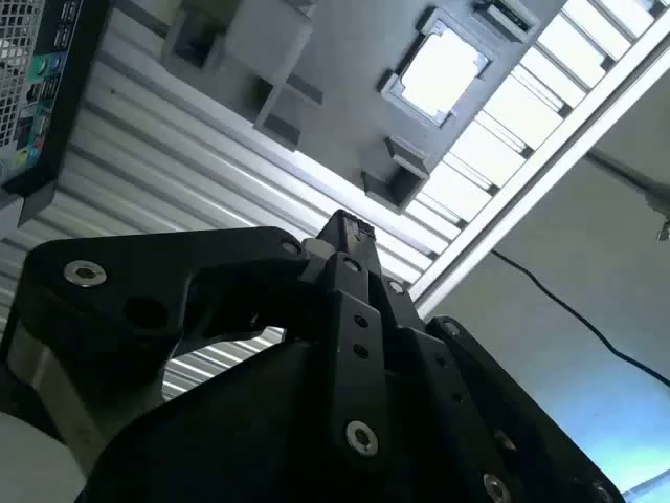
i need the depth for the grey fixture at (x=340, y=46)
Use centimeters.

Roughly 28.8 centimeters.

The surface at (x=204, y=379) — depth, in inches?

It's 18.5 inches away.

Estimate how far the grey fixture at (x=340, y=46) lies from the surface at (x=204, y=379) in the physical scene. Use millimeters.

Roughly 374 millimeters in a straight line.

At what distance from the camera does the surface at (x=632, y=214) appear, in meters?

Around 1.211 meters.

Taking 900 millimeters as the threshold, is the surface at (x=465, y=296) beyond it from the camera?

Yes.

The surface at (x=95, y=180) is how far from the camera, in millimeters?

Maybe 343 millimeters.

